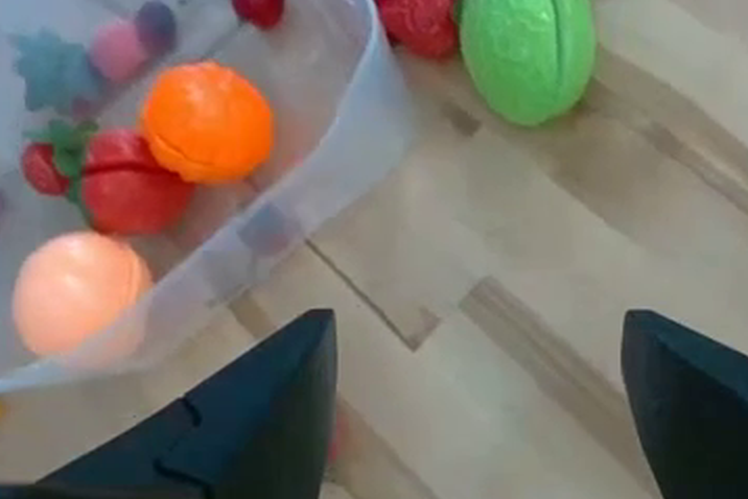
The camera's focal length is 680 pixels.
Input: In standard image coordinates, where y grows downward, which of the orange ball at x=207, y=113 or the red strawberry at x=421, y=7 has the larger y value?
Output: The orange ball.
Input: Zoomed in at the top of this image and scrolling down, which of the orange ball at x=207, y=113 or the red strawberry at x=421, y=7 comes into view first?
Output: The red strawberry.
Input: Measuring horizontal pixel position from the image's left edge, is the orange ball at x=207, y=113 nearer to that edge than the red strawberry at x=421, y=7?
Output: Yes.
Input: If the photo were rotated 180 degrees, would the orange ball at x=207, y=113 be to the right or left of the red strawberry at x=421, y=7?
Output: Right.
